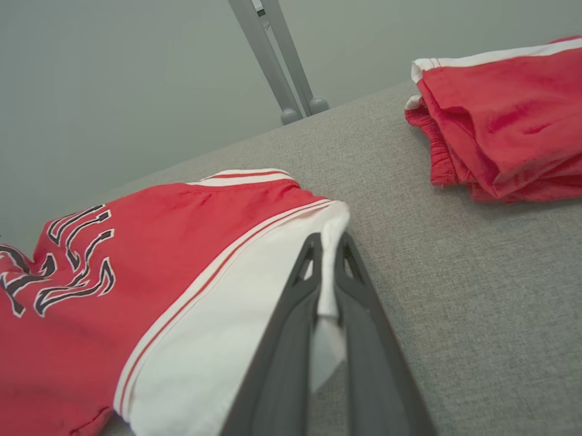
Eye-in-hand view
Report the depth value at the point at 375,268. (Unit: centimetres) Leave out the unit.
18.4
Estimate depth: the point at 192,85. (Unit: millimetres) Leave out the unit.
626
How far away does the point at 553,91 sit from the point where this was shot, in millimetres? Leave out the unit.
196
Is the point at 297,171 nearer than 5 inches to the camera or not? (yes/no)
no
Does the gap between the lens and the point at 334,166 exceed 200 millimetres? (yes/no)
yes
